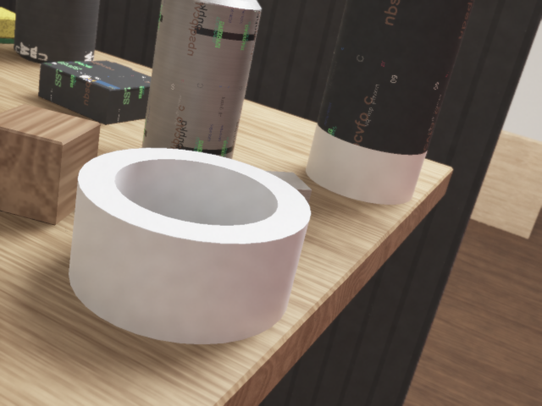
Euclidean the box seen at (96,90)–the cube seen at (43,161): 0.196 meters
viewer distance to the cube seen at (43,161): 0.318 meters
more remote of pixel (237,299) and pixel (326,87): Pixel (326,87)
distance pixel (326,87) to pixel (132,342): 0.281 meters
